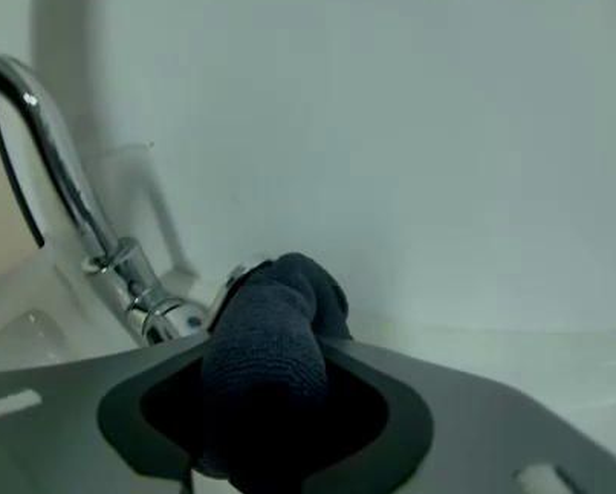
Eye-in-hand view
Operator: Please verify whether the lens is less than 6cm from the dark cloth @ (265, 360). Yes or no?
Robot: no
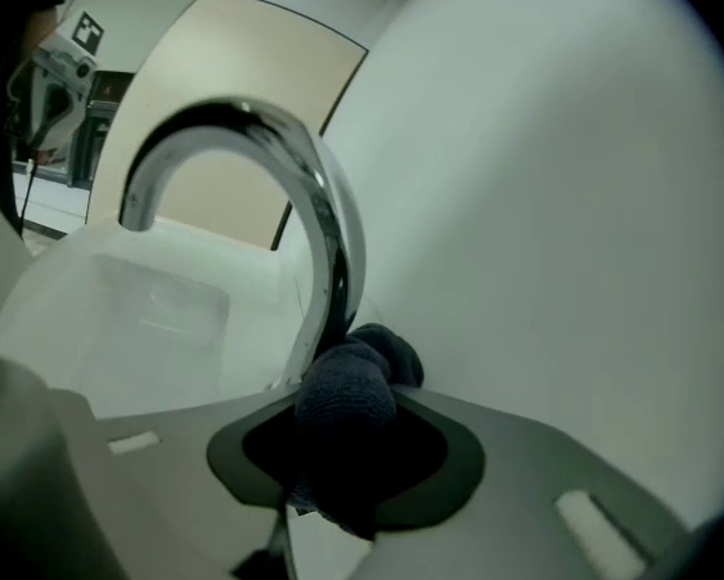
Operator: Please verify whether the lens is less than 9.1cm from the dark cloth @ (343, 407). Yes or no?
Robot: yes
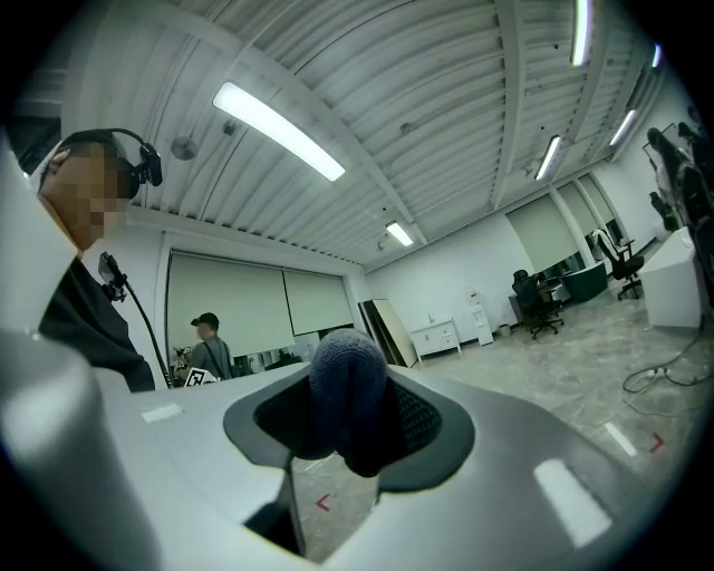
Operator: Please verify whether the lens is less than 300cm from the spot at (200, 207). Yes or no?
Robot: yes
